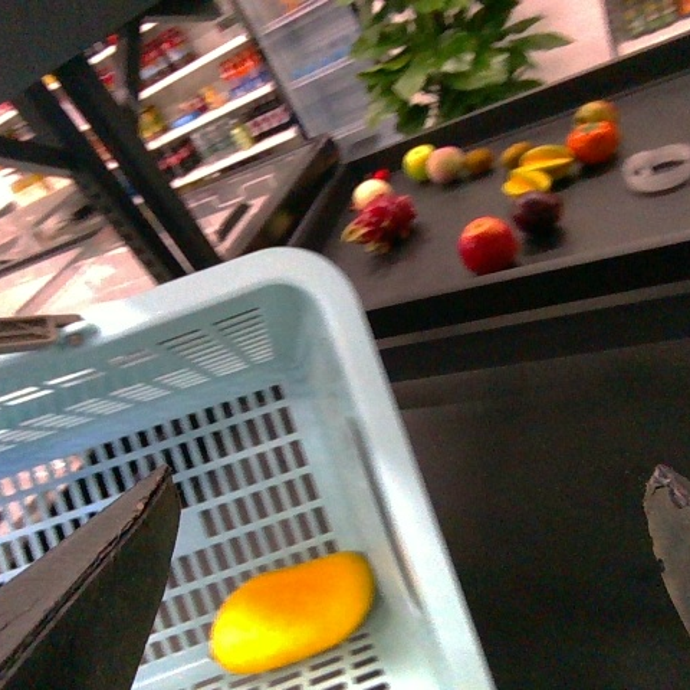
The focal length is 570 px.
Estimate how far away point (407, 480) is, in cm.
25.9
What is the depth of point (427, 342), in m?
0.792
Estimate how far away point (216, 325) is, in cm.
28.8
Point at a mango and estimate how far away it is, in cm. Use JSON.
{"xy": [293, 611], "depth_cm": 38.7}
